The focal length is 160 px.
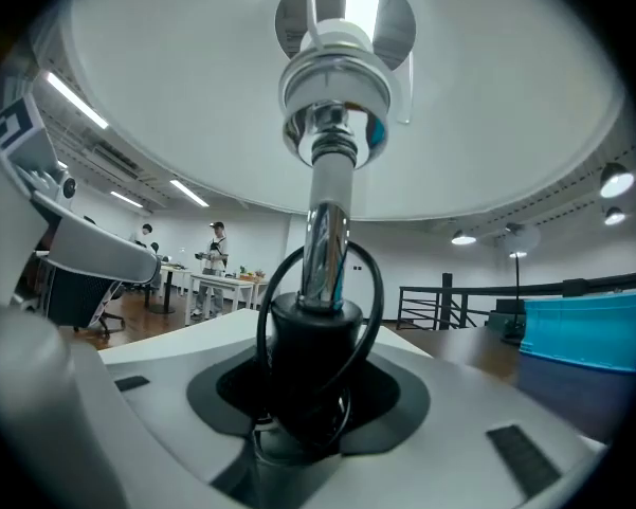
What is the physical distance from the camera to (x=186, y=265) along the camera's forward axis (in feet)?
12.493

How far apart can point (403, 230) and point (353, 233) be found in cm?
145.5

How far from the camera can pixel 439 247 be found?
4.113 meters

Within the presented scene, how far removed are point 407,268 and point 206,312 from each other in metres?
4.680

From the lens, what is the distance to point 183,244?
12.729 ft

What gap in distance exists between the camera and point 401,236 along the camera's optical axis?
413.6 centimetres

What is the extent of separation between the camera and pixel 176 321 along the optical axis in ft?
5.693

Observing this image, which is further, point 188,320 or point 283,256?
point 283,256

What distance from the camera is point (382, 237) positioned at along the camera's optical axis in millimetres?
4136

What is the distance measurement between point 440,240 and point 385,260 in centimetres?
198.5

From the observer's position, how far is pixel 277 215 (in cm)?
421.7

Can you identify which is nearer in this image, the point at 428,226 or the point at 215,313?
the point at 215,313

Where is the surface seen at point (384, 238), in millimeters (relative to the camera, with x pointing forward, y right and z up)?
(4133, 1798, 425)

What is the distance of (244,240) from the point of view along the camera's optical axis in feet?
13.351

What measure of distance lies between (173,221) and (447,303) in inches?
296.02

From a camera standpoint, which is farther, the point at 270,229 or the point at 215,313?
the point at 270,229

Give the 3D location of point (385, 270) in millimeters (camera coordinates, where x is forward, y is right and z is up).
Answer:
(4010, 1772, -416)
